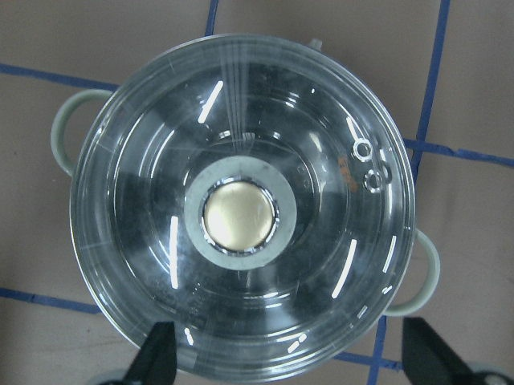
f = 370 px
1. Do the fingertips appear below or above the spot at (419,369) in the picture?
Above
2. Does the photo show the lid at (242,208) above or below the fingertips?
Above
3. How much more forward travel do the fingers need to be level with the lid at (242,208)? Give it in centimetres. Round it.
5 centimetres
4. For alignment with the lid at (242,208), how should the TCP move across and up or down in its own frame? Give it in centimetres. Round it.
Left by 2 centimetres and up by 4 centimetres
